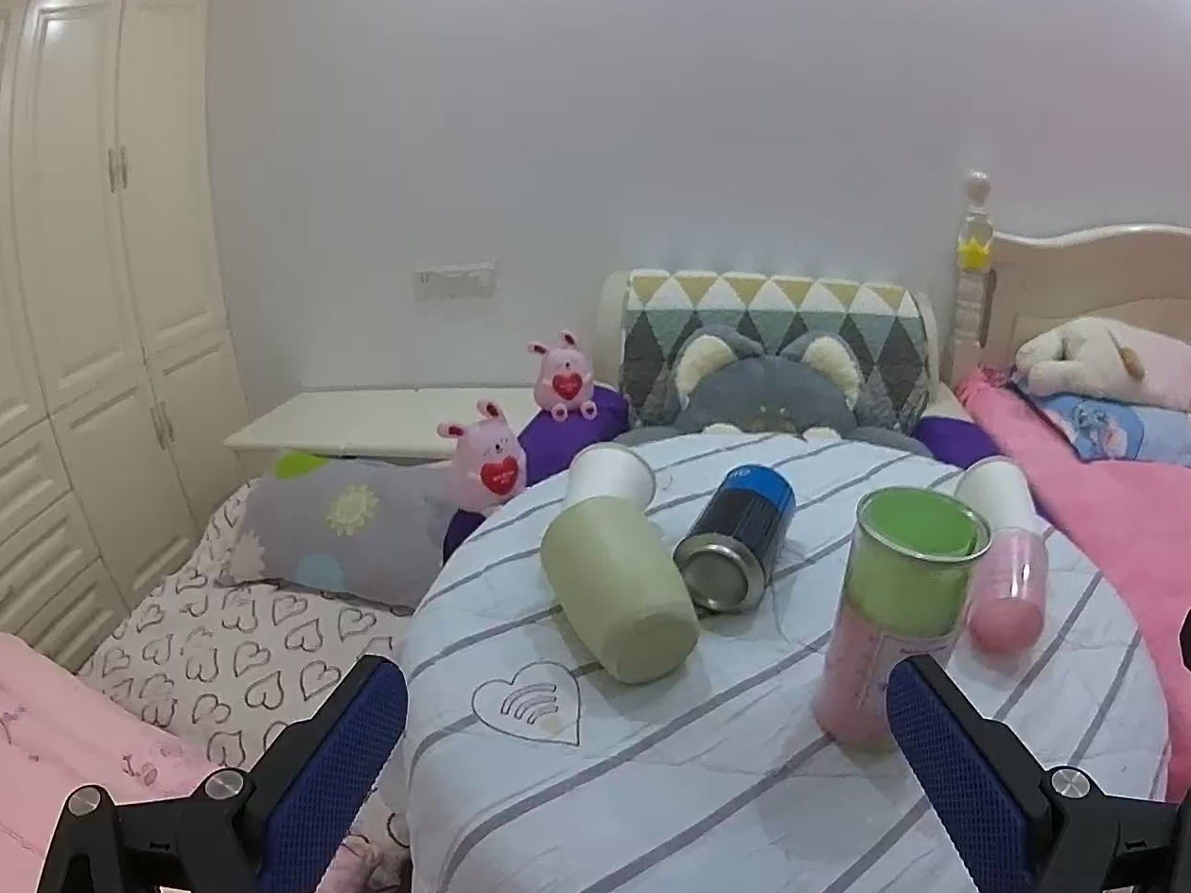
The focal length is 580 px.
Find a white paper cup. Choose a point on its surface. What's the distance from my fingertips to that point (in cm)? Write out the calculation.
Where the fingertips would meet: at (641, 644), depth ≈ 13.1 cm
White paper cup: at (605, 469), depth ≈ 44.5 cm
Forward = object depth − fingertip depth = 44.5 − 13.1 = 31.4 cm
Right of the fingertips ≈ -2.8 cm
Down from the fingertips ≈ -5.2 cm
Distance = √(forward² + right² + down²) = √(31.4² + (-2.8)² + (-5.2)²) = 32.0 cm
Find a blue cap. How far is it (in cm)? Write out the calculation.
Pixel: (752, 478)
Opposite edges: (730, 473), (794, 498)
Span in the image = √((794 − 730)² + (498 − 473)²) = 69 px
Actual span ≈ 5.3 cm
Depth = focal length × actual span ÷ span in the image = 580 × 5.3 ÷ 69 = 44.6 cm
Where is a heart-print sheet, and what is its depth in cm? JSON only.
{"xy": [217, 665], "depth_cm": 85.4}
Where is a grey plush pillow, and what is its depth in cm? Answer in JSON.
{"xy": [359, 529], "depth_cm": 105.6}
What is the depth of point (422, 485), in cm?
110.4
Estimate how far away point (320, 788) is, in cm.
7.2
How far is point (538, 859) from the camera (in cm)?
23.2
